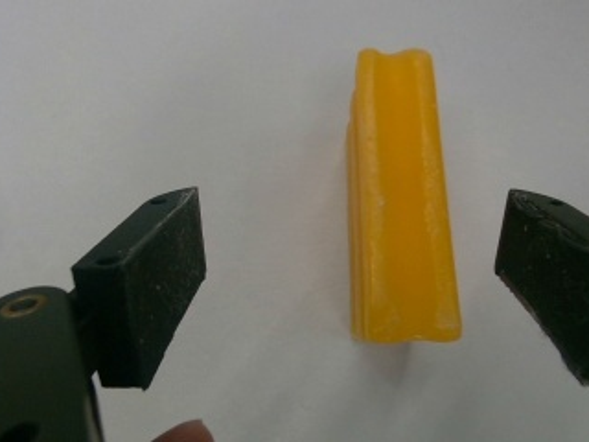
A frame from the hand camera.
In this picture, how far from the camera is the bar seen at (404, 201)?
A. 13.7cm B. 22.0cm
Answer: A
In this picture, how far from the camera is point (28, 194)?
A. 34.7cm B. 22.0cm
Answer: B
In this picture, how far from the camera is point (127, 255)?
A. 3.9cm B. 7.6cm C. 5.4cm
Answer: B
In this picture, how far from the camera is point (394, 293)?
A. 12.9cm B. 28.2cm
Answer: A
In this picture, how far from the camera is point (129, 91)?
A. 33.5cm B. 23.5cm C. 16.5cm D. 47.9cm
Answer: B
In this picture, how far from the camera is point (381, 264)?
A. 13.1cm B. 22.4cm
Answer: A
